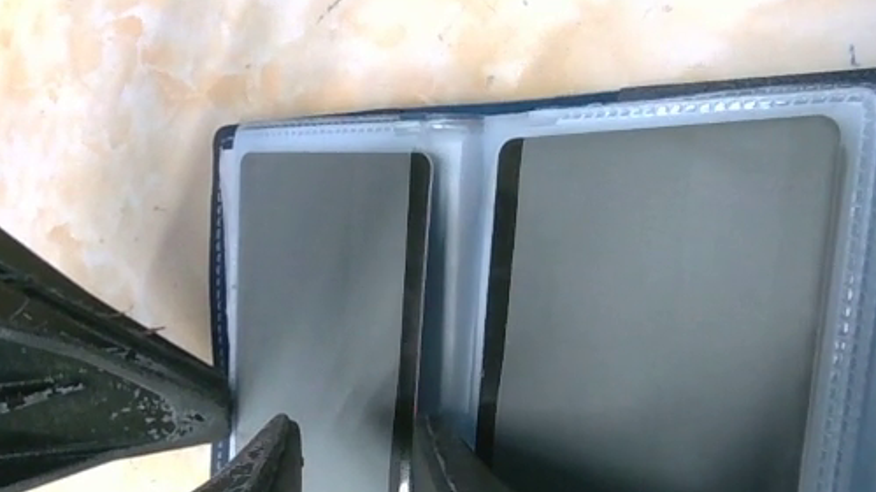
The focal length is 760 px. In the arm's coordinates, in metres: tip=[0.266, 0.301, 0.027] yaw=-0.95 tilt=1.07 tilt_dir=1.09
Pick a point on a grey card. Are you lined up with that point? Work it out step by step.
Grey card: pixel (334, 208)
Going straight down, the gripper lands at: (373, 429)
Offset right in the picture ~ -0.007 m
Offset up in the picture ~ 0.045 m
Picture right, in the arm's axes = (cos(yaw), sin(yaw)) = (cos(-0.95), sin(-0.95)) = (0.582, -0.813)
Picture up, in the arm's axes = (-sin(yaw), cos(yaw)) = (0.813, 0.582)
Move = offset right * picture right + offset up * picture up = -0.007 * (0.582, -0.813) + 0.045 * (0.813, 0.582) = (0.033, 0.032) m
Target = tip + move = (0.266, 0.301) + (0.033, 0.032) = (0.299, 0.333) m
Distance to move = sqrt(0.033**2 + 0.032**2) = 0.046 m
Lined up (within 0.02 m)? 0.046 >= 0.02, so no
